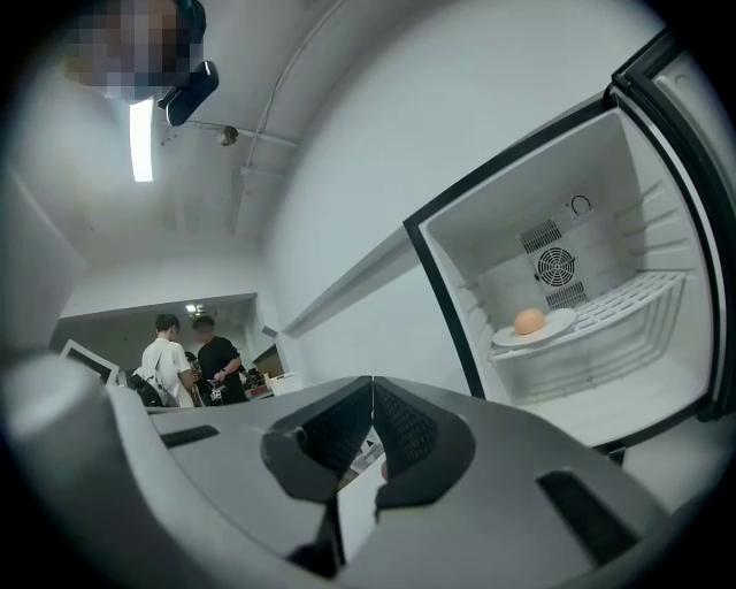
[request] Which of the two, the spot at pixel (240, 184) or the spot at pixel (343, 246), is further from the camera?
A) the spot at pixel (343, 246)
B) the spot at pixel (240, 184)
[reply] B) the spot at pixel (240, 184)
[request] Compute the depth of the spot at pixel (476, 241) in camera coordinates.
A) 24 centimeters
B) 15 centimeters
C) 10 centimeters
D) 37 centimeters
[reply] D) 37 centimeters
[request] Estimate how far from the lens the spot at pixel (290, 200) is.
A) 104 centimeters
B) 155 centimeters
[reply] B) 155 centimeters
[request] So how far away from us is the spot at pixel (290, 167) in this picture?
A) 328 centimeters
B) 703 centimeters
C) 71 centimeters
D) 153 centimeters
[reply] D) 153 centimeters
